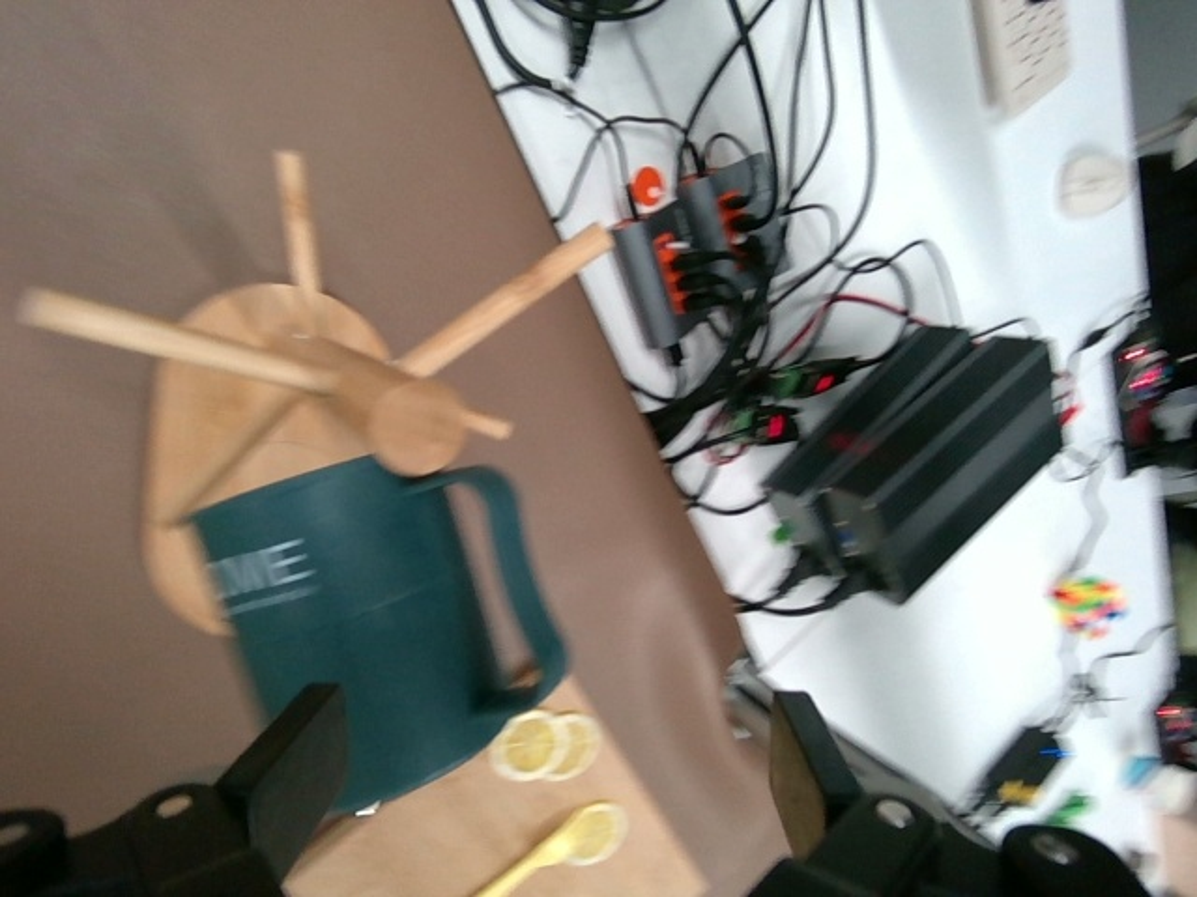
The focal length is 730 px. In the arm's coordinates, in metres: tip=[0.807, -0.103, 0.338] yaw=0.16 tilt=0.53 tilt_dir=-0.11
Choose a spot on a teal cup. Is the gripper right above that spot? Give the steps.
Teal cup: at (339, 569)
Where the gripper would land: (478, 638)
Offset right in the picture ≈ -0.037 m
Offset up in the picture ≈ 0.030 m
Picture right, in the arm's axes = (cos(yaw), sin(yaw)) = (cos(0.16), sin(0.16)) = (0.987, 0.159)
Picture up, in the arm's axes = (-sin(yaw), cos(yaw)) = (-0.159, 0.987)
Move = offset right × picture right + offset up × picture up = -0.037 × (0.987, 0.159) + 0.030 × (-0.159, 0.987) = (-0.041, 0.024) m
New position = tip + move = (0.807, -0.103) + (-0.041, 0.024) = (0.766, -0.079) m
Length of the move = √((-0.041)² + 0.024²) = 0.048 m
Lined up (within 0.02 m)? 0.048 ≥ 0.02, so no
